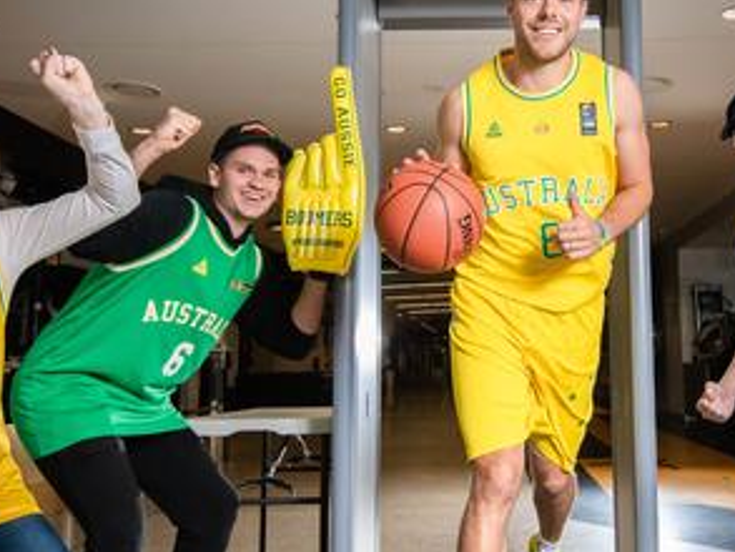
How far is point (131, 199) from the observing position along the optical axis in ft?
5.88

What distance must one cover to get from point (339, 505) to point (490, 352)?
57cm

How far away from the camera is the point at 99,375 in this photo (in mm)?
2261

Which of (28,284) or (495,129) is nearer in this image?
(495,129)

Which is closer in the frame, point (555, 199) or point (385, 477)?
point (555, 199)

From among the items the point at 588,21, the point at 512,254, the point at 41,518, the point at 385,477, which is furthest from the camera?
the point at 385,477

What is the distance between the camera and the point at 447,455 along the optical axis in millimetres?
9309

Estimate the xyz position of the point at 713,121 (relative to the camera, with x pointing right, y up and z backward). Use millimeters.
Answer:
(3184, 1423, -7060)

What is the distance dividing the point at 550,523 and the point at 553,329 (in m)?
0.66

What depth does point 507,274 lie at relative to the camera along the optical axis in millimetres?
2069

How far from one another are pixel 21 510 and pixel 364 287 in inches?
38.7

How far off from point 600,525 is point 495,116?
360cm

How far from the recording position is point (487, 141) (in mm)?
2132

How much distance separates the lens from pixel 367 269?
232cm

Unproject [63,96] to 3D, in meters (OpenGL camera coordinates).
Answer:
(-0.56, 0.34, -1.63)

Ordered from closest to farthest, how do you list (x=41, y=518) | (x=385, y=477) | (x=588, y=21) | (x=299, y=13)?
(x=41, y=518), (x=588, y=21), (x=299, y=13), (x=385, y=477)

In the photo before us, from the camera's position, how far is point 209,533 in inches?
93.0

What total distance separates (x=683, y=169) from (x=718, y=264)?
6.95 meters

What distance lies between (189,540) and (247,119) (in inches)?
216

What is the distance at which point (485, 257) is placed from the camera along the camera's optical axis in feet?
6.92

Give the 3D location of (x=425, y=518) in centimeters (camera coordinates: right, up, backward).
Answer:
(40, -159, -533)

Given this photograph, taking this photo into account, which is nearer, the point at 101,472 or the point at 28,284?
the point at 101,472

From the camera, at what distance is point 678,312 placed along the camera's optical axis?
14993mm
